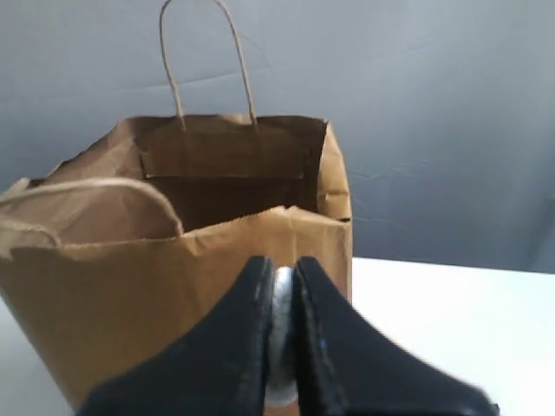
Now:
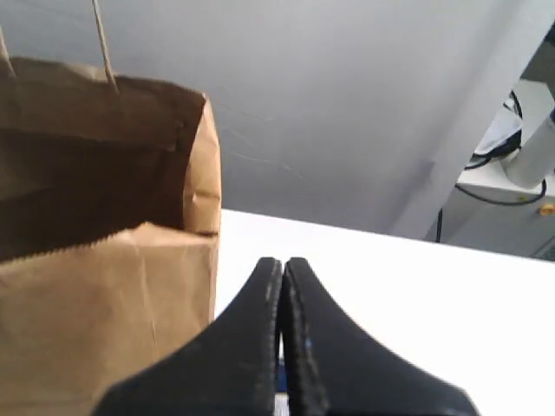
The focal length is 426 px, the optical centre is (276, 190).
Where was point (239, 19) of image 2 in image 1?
[342, 87]
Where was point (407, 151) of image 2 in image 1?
[527, 189]
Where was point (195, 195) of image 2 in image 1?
[327, 195]
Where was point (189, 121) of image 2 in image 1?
[313, 149]
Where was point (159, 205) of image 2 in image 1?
hidden
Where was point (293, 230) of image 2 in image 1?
[415, 266]
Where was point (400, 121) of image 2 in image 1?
[513, 159]
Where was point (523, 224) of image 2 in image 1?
out of view
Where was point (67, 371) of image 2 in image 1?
hidden
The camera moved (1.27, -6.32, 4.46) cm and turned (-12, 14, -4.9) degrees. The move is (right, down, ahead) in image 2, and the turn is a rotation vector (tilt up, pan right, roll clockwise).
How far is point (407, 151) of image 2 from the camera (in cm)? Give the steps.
Match in image 1: (527, 189)
Lens distortion: small
Corrected for the turn = (527, 189) rotated by (12, -14, 4.9) degrees = (408, 119)
Parallax in y = 119 - 151 = -32 px
Pixels from centre = 119 - 190 = -71 px
Depth = (focal length * move down - pixels from centre * move ahead) / parallax = (426 * (-6.32) - (-71) * 4.46) / (-32) = (-2692.32 - (-316.66)) / (-32) = -2375.66 / (-32) = 74.2 cm
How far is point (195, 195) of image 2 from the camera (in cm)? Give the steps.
Match in image 1: (327, 195)
Lens distortion: small
Corrected for the turn = (327, 195) rotated by (12, -14, 4.9) degrees = (225, 104)
Parallax in y = 104 - 195 = -91 px
Pixels from centre = 104 - 190 = -86 px
Depth = (focal length * move down - pixels from centre * move ahead) / parallax = (426 * (-6.32) - (-86) * 4.46) / (-91) = (-2692.32 - (-383.56)) / (-91) = -2308.76 / (-91) = 25.4 cm
